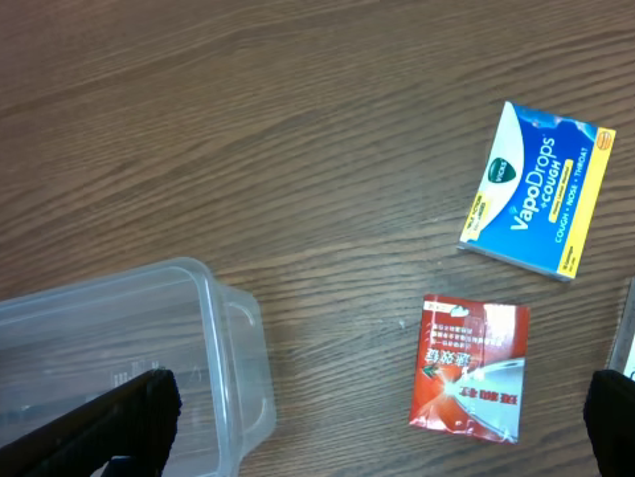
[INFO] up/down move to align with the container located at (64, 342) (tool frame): Down by 0.157 m
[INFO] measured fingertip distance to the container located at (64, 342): 0.373 m
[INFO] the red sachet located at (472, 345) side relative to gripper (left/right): Right
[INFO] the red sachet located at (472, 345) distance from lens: 0.283 m
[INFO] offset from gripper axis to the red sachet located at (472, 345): Right by 0.063 m / down by 0.112 m
